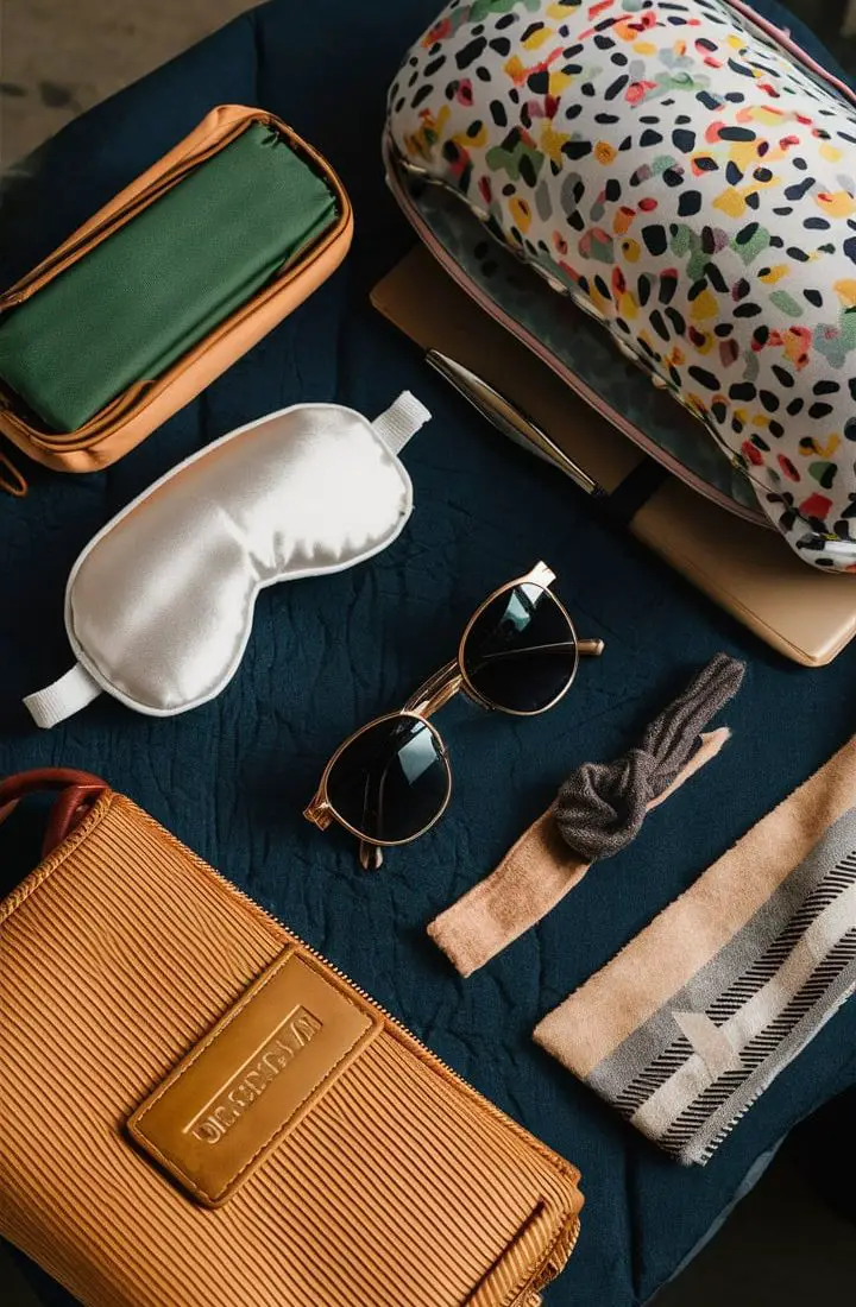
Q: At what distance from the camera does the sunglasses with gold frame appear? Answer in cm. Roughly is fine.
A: 84
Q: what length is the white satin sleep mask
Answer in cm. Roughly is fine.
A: 21
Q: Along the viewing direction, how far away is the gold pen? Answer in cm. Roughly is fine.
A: 87
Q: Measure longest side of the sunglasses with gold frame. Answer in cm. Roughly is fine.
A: 14
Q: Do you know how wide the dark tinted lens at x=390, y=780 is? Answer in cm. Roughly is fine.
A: 5
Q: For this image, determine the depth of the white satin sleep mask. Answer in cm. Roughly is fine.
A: 83
